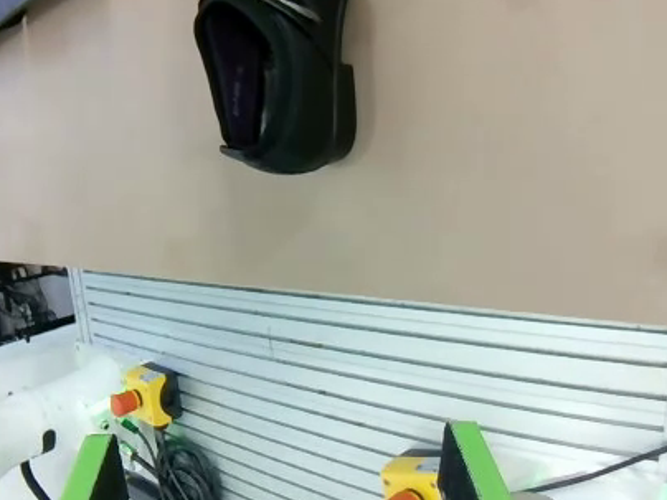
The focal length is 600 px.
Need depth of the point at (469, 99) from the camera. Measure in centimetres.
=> 38.5 cm
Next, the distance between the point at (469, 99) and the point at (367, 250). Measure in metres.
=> 0.142 m
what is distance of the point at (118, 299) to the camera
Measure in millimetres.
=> 966 mm
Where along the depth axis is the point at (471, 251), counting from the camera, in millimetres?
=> 409 mm
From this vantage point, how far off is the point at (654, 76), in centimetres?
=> 30.8 cm
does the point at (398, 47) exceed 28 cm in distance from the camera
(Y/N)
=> Y
